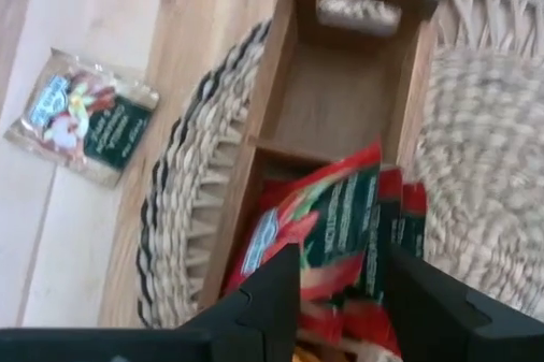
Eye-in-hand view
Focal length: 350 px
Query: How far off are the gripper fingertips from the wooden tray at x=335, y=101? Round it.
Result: Roughly 12 centimeters.
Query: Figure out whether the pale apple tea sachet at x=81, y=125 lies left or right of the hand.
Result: Left.
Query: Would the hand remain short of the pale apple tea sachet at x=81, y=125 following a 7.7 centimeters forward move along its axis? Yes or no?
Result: Yes.
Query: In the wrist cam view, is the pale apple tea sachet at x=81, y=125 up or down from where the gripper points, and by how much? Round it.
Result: Up: 2 centimeters.
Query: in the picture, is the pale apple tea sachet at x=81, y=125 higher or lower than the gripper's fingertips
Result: Higher.
